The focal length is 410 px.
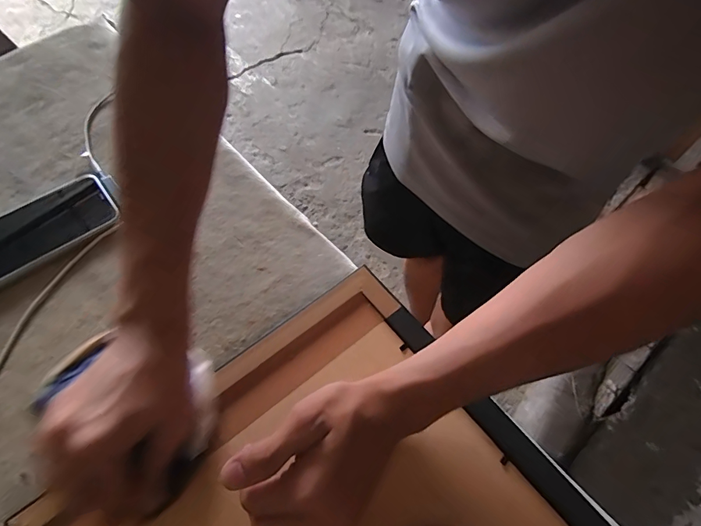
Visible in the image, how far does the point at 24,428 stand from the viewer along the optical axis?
0.309m

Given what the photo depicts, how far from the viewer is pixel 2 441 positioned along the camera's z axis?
306mm

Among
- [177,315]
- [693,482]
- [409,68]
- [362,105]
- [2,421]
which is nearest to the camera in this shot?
[177,315]

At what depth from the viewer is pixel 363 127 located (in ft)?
5.136

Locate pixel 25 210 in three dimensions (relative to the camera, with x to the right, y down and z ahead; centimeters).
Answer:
(-32.7, -5.3, 40.3)

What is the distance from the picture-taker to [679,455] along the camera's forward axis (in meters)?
1.058

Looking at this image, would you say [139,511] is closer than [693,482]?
Yes

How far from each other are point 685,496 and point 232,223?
48.95 inches

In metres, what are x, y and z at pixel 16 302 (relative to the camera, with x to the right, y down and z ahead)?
(-0.298, 0.035, 0.358)

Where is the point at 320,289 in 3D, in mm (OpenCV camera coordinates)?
(-27, 24, 369)

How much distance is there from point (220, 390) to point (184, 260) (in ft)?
0.337

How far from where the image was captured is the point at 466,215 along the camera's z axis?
49.5 cm

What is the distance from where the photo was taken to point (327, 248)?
0.393 metres

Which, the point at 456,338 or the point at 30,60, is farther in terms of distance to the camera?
the point at 30,60

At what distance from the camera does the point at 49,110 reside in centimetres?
47.8

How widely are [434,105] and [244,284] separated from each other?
0.963 ft

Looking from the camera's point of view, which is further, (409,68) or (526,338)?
(409,68)

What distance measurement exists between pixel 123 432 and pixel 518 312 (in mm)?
243

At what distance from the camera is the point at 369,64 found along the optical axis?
173.3cm

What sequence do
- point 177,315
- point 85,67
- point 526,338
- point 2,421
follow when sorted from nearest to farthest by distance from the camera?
point 526,338, point 177,315, point 2,421, point 85,67

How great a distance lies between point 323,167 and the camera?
1475 mm

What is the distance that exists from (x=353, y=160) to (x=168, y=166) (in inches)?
49.01

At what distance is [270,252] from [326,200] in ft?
3.449
